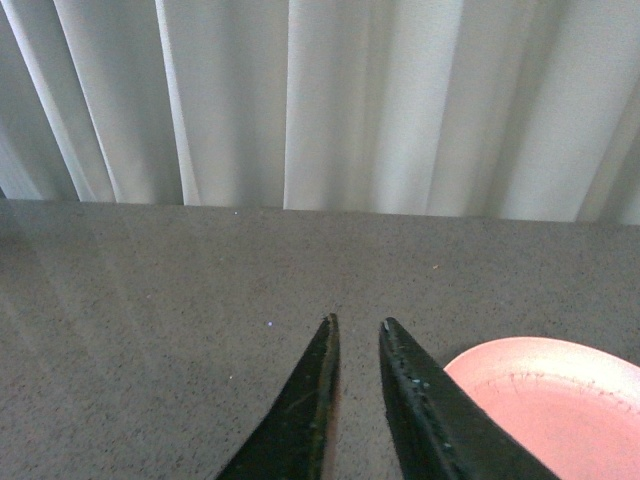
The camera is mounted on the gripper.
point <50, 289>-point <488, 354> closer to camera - point <488, 354>
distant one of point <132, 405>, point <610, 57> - point <610, 57>
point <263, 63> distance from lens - 499 millimetres
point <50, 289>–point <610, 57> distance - 690 millimetres
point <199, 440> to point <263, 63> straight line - 426 millimetres
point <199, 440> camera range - 302 millimetres
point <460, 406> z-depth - 67 millimetres
